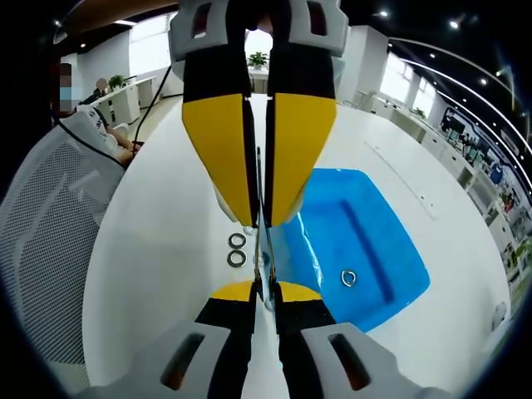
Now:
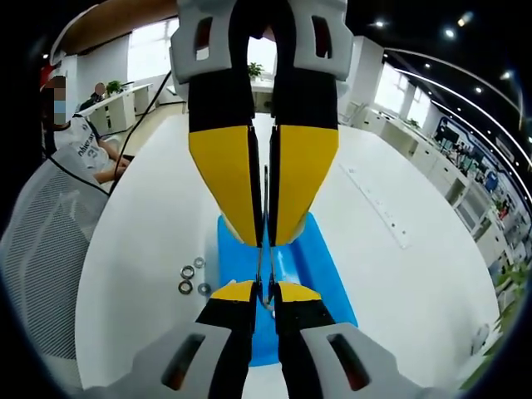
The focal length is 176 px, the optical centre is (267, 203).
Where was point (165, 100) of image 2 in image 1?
[168, 92]
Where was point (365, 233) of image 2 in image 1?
[402, 202]
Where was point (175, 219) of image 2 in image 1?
[213, 184]
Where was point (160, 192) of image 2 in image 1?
[189, 160]
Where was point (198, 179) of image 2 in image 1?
hidden
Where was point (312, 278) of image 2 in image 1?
[372, 239]
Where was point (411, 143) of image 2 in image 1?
[418, 131]
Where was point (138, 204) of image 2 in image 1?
[163, 172]
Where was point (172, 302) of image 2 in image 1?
[220, 279]
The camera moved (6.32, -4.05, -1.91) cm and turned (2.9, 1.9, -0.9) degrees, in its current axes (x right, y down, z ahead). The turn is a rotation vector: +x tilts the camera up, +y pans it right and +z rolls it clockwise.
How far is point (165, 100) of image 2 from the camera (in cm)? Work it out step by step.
Match in image 1: (168, 92)
Lens distortion: too large to triangulate
Estimated depth: about 339.4 cm
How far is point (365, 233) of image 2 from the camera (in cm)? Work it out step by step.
Match in image 1: (402, 202)
Lens distortion: too large to triangulate
Estimated depth: about 28.8 cm
